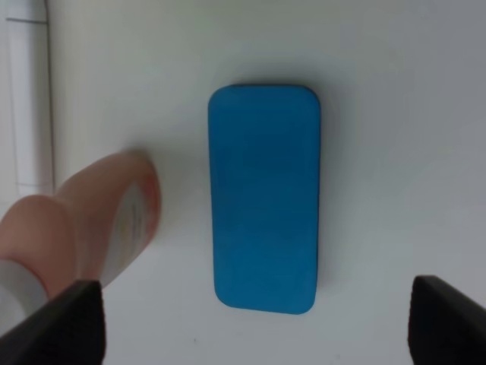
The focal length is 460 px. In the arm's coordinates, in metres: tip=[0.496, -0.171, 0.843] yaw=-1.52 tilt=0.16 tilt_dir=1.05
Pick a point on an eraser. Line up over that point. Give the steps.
Eraser: at (264, 195)
Spot straight below the gripper: (280, 190)
Gap right in the picture ≈ -0.007 m
Gap up in the picture ≈ -0.004 m
Picture right, in the arm's axes = (cos(yaw), sin(yaw)) = (cos(-1.52), sin(-1.52)) = (0.051, -0.999)
Picture up, in the arm's axes = (-sin(yaw), cos(yaw)) = (0.999, 0.051)
Move = gap right × picture right + gap up × picture up = -0.007 × (0.051, -0.999) + (-0.004) × (0.999, 0.051) = (-0.004, 0.007) m
Goal = tip + move = (0.496, -0.171) + (-0.004, 0.007) = (0.492, -0.164) m
Distance to move = √((-0.004)² + 0.007²) = 0.008 m
Lined up already (within 0.02 m)? 0.008 < 0.02, so yes
